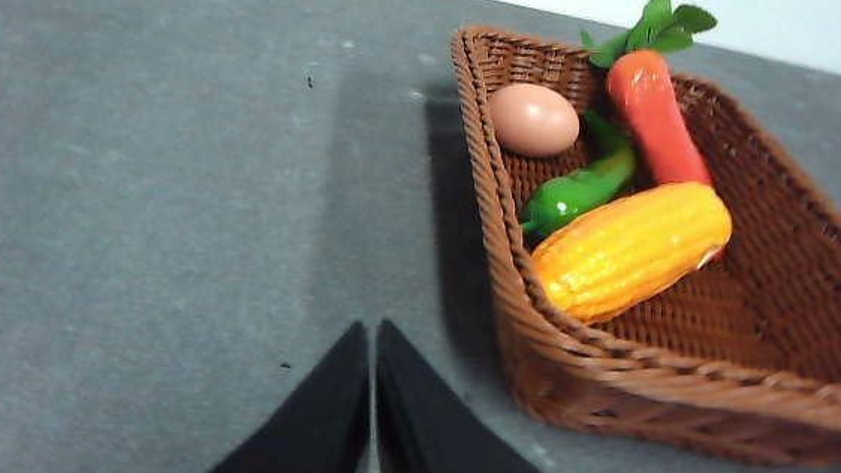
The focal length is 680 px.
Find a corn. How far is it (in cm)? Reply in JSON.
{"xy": [633, 246], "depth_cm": 29.6}
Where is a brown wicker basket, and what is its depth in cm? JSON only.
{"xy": [723, 365], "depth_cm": 22.4}
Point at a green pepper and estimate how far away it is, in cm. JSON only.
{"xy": [566, 196], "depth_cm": 34.1}
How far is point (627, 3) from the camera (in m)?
0.763
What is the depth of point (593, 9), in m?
0.765
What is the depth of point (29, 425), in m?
0.224
